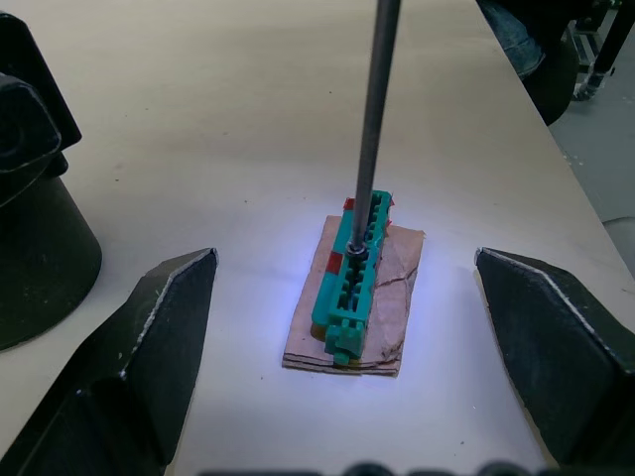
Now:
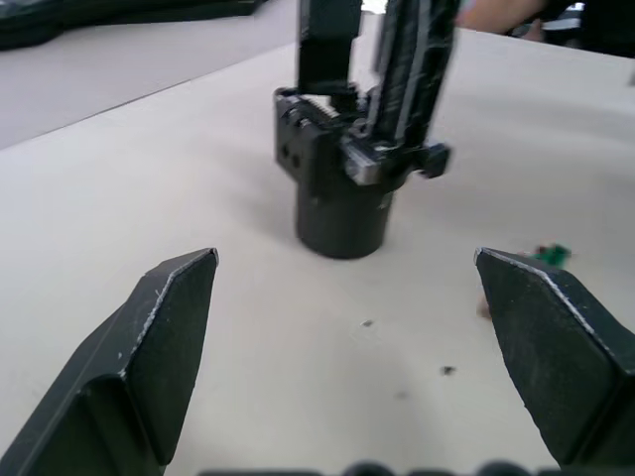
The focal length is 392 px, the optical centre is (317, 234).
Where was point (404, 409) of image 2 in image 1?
out of view
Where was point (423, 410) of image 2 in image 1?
out of view
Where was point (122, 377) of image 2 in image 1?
on the gripper
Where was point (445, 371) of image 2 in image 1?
out of view
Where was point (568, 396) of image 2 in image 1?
on the gripper
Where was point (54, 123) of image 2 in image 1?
out of view
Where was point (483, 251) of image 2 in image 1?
on the gripper
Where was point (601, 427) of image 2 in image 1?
on the gripper
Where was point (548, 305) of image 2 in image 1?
on the gripper
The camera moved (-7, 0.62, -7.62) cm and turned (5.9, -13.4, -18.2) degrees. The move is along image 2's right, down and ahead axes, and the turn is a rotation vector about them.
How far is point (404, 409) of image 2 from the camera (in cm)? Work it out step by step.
In image 1: out of view, so can't triangulate
Depth ≈ 13.1 cm
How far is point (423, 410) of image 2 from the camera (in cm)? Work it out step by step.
In image 1: out of view, so can't triangulate
Depth ≈ 13.1 cm
